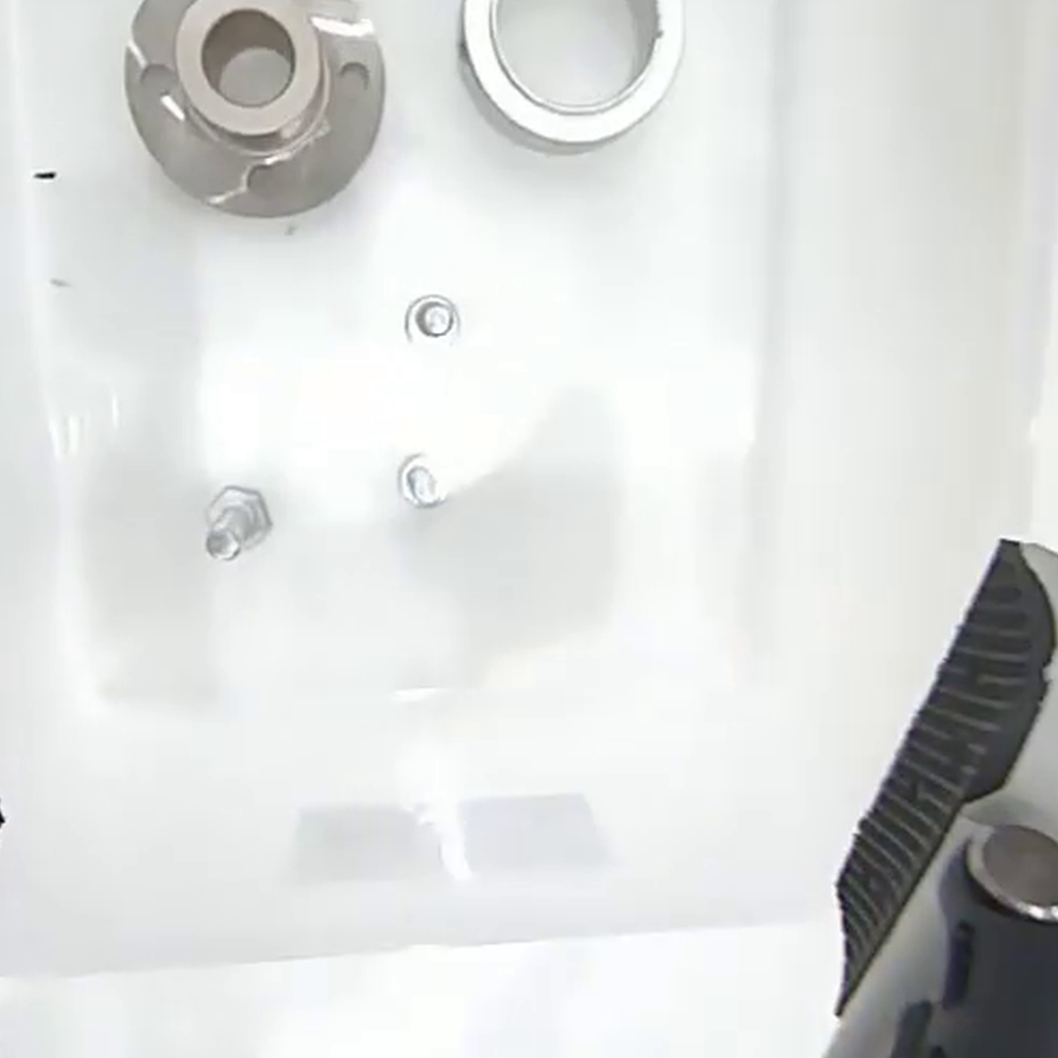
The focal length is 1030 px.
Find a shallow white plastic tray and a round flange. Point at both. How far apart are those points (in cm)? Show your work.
Shallow white plastic tray: pixel (783, 349), depth ≈ 25.4 cm
Round flange: pixel (251, 58), depth ≈ 21.1 cm
Gap across the image ≈ 13.3 cm
Depth gap = 25.4 − 21.1 = 4.3 cm
Total distance = √(gap across the image² + depth gap²) = √(13.3² + 4.3²) = 14.0 cm
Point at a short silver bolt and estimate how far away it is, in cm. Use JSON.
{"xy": [242, 522], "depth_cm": 25.0}
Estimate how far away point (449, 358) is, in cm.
24.7
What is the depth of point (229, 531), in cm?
25.0
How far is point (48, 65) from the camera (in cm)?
22.4
